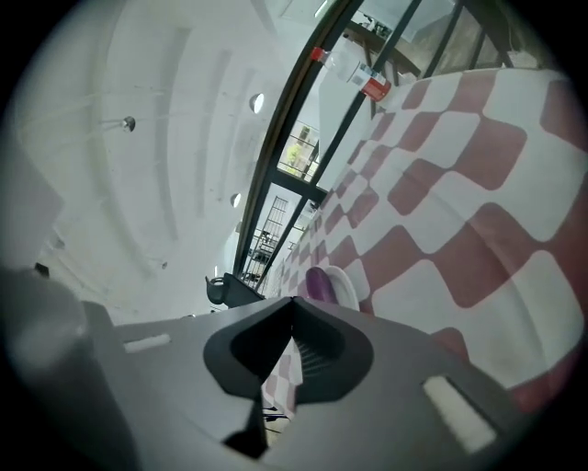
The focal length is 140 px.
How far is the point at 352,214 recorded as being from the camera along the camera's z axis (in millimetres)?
299

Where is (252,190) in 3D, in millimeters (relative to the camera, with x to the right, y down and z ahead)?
(-192, -186, 597)

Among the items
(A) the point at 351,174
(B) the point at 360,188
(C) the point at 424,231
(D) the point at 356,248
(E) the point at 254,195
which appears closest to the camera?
(C) the point at 424,231

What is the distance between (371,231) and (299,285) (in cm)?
30.7

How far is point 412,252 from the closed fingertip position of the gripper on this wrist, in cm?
15.5

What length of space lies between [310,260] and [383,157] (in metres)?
0.339

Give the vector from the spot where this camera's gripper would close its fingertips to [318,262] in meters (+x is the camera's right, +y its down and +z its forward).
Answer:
(0.072, 0.031, 0.273)

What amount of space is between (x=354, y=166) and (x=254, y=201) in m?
0.447

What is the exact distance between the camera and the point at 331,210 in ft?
1.380

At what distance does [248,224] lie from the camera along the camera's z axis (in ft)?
2.364

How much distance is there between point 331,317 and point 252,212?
656 mm

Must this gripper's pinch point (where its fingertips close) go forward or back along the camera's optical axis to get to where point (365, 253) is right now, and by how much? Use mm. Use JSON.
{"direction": "forward", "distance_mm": 115}

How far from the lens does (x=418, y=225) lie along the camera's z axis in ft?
0.461

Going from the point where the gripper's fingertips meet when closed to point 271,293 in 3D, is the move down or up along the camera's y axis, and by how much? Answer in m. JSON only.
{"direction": "down", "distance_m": 0.310}

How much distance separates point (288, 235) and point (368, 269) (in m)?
0.588

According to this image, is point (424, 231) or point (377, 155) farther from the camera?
point (377, 155)

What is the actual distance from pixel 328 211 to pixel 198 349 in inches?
17.32

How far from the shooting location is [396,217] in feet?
0.589

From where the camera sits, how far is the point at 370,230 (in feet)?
0.743

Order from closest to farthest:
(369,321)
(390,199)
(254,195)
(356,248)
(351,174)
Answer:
(369,321)
(390,199)
(356,248)
(351,174)
(254,195)

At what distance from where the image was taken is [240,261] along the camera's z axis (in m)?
0.944

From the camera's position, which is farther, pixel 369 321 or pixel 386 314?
pixel 386 314

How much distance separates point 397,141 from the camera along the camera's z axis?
0.210 meters

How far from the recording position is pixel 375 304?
0.162m

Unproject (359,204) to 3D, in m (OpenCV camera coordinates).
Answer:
(0.140, -0.060, 0.283)

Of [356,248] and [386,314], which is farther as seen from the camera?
[356,248]

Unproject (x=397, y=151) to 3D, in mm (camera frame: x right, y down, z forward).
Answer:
(193, -153, 207)
